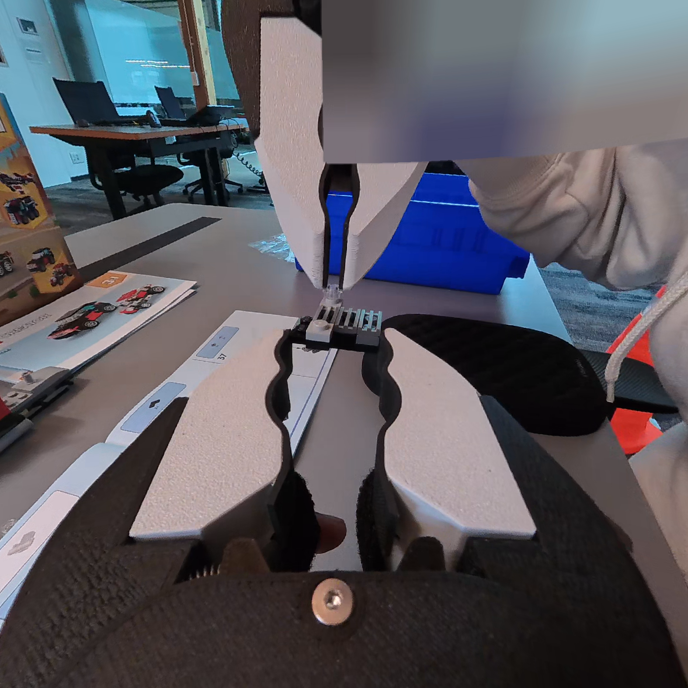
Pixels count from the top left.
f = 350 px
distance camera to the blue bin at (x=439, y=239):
16 inches.
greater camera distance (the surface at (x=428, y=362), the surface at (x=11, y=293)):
The surface at (x=11, y=293).
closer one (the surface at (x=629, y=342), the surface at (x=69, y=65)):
The surface at (x=629, y=342).
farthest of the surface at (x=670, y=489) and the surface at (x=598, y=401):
The surface at (x=598, y=401).
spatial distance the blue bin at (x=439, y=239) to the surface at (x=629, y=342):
9 inches.
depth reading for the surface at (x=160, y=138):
87 inches.
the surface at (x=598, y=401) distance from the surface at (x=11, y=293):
21 inches.
